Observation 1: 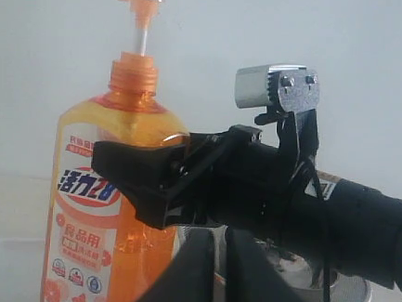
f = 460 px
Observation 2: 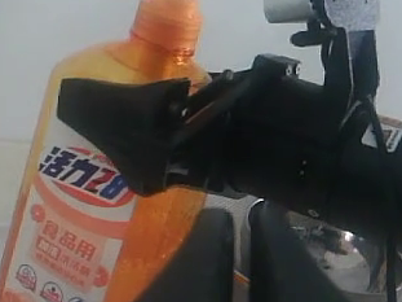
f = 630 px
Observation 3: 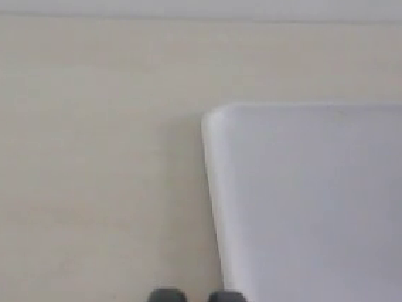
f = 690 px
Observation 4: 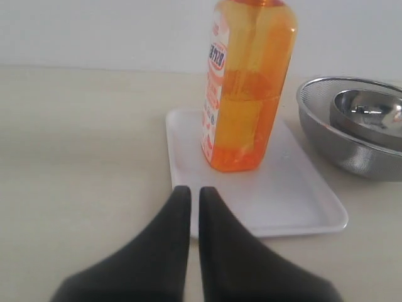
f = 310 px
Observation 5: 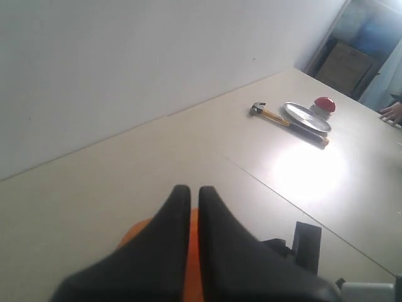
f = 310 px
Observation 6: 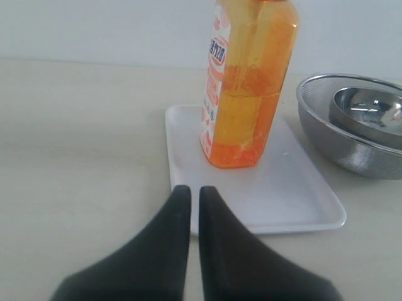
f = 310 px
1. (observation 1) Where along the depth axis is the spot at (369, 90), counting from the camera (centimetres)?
77.8 cm from the camera.
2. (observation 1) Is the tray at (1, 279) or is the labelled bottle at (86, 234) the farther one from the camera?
the tray
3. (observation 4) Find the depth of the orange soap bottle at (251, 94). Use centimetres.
Roughly 34.6 cm.
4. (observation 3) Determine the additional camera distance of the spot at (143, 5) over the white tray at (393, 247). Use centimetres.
Looks like 26.0 cm.
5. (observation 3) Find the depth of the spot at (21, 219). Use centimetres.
Around 40.7 cm.
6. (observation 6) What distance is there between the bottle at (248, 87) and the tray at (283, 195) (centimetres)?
Somewhere around 13.9 cm.
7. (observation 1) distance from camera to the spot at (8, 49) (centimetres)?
Approximately 59.3 cm.
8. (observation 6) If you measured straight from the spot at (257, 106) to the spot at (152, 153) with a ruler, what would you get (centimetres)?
15.6 cm or so.
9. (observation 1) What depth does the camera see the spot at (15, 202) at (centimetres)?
The spot at (15, 202) sits about 60.2 cm away.
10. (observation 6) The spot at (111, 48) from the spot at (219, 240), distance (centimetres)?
My estimate is 61.4 cm.
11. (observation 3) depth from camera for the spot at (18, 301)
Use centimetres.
About 35.2 cm from the camera.
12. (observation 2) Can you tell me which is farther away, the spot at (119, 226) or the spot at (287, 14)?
The spot at (119, 226), by depth.
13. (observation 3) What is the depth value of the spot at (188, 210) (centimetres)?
Depth: 41.9 cm.
